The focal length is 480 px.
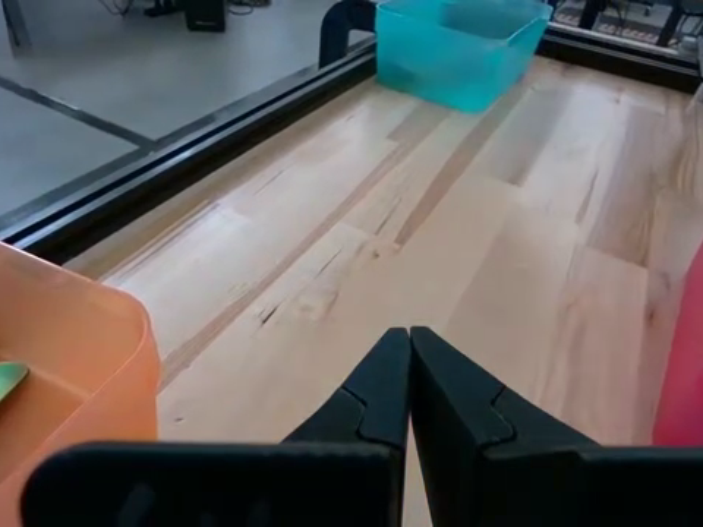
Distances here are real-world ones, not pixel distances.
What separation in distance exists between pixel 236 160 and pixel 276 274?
0.396 feet

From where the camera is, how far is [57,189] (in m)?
1.803

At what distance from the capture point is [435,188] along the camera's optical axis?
0.333 m

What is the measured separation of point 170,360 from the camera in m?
0.208

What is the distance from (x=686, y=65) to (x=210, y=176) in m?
0.581

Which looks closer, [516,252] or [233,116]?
[516,252]

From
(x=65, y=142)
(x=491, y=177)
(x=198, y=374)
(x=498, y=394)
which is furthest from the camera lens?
(x=65, y=142)

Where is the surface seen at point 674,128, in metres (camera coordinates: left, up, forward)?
(-0.317, 0.133, 0.451)

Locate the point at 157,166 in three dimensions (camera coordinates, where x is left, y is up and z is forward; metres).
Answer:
(0.119, 0.060, 0.296)

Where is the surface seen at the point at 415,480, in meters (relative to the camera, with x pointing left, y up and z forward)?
(-0.024, -0.082, 0.176)

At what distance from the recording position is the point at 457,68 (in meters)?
0.413

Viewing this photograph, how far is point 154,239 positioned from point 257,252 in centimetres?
5.8

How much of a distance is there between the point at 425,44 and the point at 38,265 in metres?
0.365

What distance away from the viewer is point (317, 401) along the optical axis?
0.198m

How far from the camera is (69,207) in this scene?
0.257 m

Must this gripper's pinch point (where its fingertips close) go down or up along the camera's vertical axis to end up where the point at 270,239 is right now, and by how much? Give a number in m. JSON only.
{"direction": "up", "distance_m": 0.034}

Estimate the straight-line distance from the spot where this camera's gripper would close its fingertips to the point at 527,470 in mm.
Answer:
62

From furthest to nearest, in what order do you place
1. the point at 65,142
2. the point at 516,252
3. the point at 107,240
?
1. the point at 65,142
2. the point at 516,252
3. the point at 107,240

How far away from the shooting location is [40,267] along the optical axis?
15.7 centimetres

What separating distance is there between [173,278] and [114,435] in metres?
0.119

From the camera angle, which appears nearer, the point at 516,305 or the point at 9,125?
the point at 516,305

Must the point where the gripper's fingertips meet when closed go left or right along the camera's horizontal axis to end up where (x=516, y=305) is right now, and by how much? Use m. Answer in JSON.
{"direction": "right", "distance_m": 0.074}

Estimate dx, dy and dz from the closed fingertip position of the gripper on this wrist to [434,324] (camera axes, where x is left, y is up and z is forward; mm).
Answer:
(-27, -10, 127)

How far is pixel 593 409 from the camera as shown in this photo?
0.670 ft

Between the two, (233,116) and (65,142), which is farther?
(65,142)

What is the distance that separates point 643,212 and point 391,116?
0.214m

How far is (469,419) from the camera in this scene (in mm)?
64
